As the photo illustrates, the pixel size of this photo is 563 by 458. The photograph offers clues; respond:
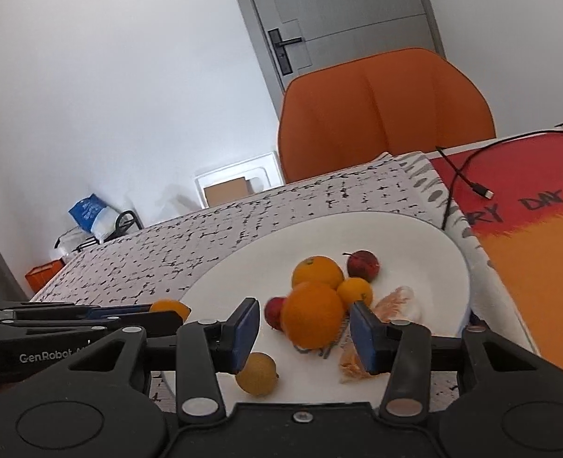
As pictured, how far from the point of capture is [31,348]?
0.12 metres

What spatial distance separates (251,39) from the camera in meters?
1.50

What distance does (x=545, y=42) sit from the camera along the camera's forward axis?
62.4 centimetres

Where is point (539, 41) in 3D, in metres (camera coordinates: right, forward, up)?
(0.697, 0.649, 0.514)

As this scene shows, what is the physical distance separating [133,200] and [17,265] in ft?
4.68

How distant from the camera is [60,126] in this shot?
182.3cm

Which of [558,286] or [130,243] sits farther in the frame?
[130,243]

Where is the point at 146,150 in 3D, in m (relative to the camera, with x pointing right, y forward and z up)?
(-0.776, 1.849, 0.441)

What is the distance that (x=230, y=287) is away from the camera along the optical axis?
28.3cm

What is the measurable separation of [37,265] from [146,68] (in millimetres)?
1840

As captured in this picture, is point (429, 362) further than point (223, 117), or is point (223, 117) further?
point (223, 117)

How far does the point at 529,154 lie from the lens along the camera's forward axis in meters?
0.37

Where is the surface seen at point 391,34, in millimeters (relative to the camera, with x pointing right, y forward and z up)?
(514, 1417, 930)

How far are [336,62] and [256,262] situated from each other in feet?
4.90

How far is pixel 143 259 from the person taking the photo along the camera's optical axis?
471 millimetres

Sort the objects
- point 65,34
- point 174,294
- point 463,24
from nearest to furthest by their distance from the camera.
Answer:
point 174,294
point 463,24
point 65,34

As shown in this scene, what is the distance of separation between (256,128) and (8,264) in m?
2.30

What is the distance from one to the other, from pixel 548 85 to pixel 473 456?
1.06 metres

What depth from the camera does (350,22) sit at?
1.42 meters

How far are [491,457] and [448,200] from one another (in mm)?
307

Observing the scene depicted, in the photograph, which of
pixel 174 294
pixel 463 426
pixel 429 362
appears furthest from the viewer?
pixel 174 294

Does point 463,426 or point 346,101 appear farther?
point 346,101

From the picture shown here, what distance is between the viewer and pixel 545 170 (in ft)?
1.04
